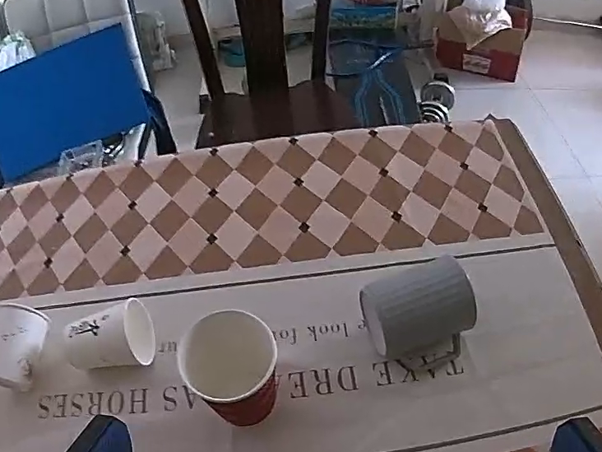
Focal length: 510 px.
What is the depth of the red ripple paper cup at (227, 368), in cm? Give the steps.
Physical size ≈ 8.8 cm
Edges: (178, 368), (275, 368)
Size in pixels = 275 − 178 = 97 px
Distance from the camera = focal length × physical size ÷ size in pixels = 510 × 8.8 ÷ 97 = 46.3 cm
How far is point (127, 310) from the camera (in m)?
0.514
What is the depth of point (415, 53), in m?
2.220
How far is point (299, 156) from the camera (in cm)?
74.5
